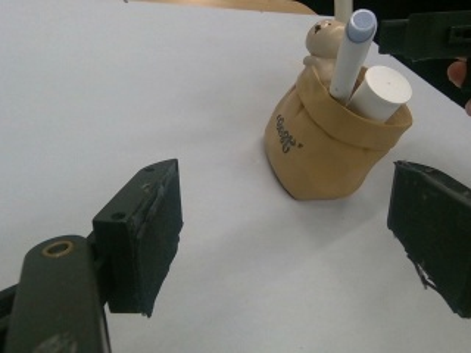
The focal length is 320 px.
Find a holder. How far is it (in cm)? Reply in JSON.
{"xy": [331, 147], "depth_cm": 19.0}
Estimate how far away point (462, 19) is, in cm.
17.3
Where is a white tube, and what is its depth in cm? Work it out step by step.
Pixel: (381, 91)
Edges: (369, 116), (396, 70)
Size in the image = √((396 − 369)² + (116 − 70)²) = 53 px
Actual size ≈ 2.9 cm
Distance = focal length × actual size ÷ size in the image = 320 × 2.9 ÷ 53 = 17.5 cm
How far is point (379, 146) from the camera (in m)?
0.190
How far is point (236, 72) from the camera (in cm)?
32.0
